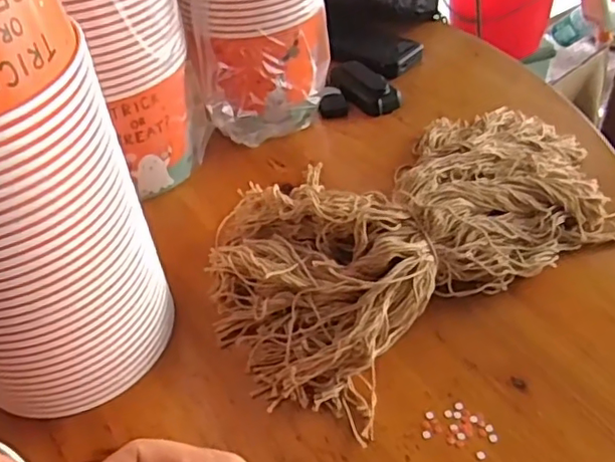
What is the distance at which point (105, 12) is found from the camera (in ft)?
1.581

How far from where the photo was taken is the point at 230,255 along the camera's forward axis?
497mm

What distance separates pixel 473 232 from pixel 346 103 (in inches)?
11.39

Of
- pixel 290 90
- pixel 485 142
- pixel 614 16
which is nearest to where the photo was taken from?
pixel 485 142

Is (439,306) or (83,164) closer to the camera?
(83,164)

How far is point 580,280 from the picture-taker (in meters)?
0.521

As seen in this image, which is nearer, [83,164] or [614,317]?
[83,164]

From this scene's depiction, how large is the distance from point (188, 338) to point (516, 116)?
1.337 feet

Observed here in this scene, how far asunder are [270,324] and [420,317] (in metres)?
0.123

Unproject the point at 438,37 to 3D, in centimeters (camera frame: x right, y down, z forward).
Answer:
(19.2, -28.3, 87.2)

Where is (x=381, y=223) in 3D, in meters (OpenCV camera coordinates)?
(0.062, -0.006, 0.501)

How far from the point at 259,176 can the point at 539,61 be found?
1.273 meters

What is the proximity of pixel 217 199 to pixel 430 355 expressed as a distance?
0.940ft

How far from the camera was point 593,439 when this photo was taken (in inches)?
16.37

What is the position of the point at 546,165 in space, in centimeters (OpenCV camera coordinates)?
(22.6, -6.2, 56.5)

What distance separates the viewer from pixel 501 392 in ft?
1.463

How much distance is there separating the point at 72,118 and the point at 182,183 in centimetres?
25.7

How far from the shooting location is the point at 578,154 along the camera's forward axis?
63.1 centimetres

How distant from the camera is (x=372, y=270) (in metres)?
0.480

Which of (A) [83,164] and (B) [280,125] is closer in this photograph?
(A) [83,164]

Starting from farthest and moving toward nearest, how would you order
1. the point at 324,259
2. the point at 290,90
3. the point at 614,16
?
the point at 614,16 > the point at 290,90 > the point at 324,259

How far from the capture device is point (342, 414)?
0.441 m

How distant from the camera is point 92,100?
0.407 m
